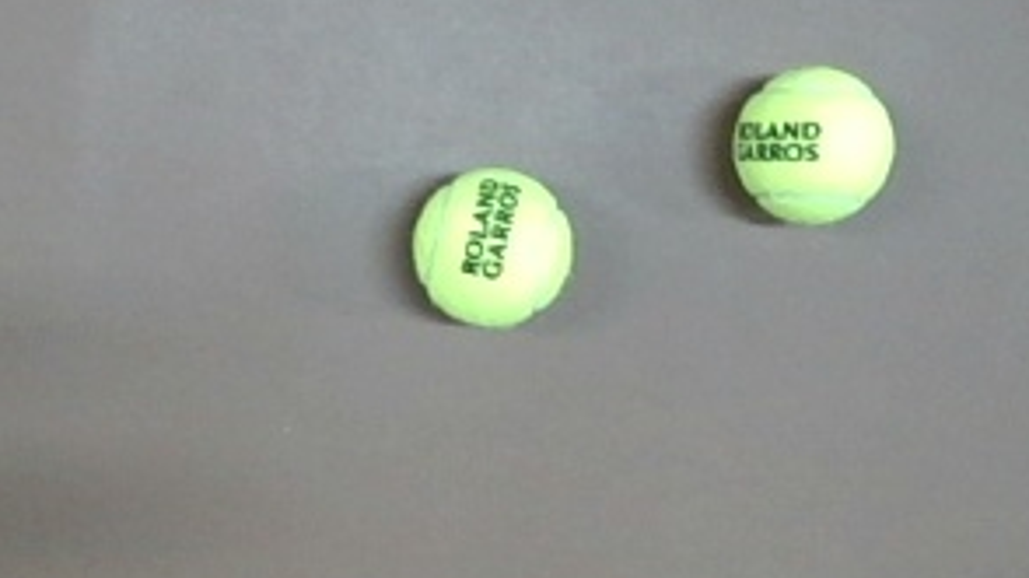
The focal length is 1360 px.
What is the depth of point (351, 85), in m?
0.607
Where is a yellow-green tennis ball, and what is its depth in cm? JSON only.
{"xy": [495, 250], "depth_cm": 56.0}
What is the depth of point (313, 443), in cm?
61.9
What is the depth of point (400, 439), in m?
0.624
